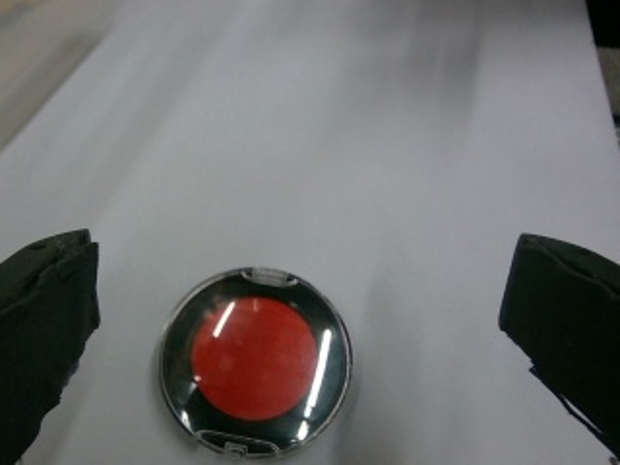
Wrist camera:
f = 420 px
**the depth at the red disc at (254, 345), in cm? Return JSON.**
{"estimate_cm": 13.5}

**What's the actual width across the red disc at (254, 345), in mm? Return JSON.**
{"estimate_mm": 39}

